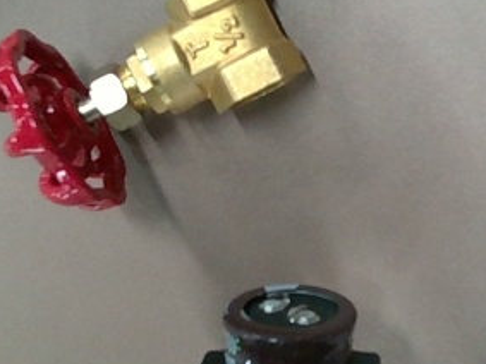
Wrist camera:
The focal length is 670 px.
Prompt: The red-wheeled brass valve at (146, 90) and point (198, 188): which is further from the camera?
Response: point (198, 188)

Prompt: How much distance separates the camera from point (327, 217)?
Response: 0.19 m

Prompt: What's the range from the camera to point (457, 17)?
Response: 0.17 m

Prompt: How far is point (229, 46) to point (453, 133)?
Response: 0.07 m

Prompt: How far are point (265, 292) and the red-wheeled brass valve at (146, 90) from each other?
Response: 0.06 m

Prompt: Compute the depth of point (476, 217) in camera coordinates.
Response: 0.18 m

